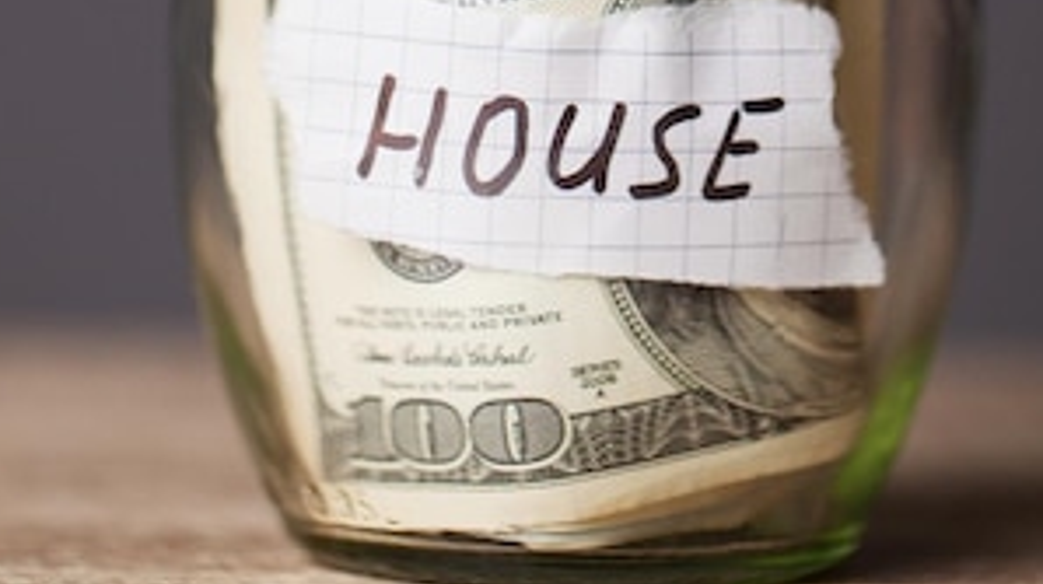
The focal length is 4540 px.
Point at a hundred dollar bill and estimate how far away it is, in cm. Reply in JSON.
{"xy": [523, 333], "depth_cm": 43.5}
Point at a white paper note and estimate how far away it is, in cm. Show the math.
Position in the image: (575, 138)
Edges: (274, 89), (848, 180)
Span in pixels = sqrt((848 - 274)^2 + (180 - 89)^2) = 581 px
Real span ≈ 5.6 cm
Depth = focal length * real span / span in pixels = 4540 * 5.6 / 581 = 43.8 cm
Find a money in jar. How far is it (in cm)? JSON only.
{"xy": [572, 26], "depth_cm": 43.3}
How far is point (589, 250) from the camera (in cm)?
43.2
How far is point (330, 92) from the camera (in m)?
0.441
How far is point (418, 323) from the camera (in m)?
0.439
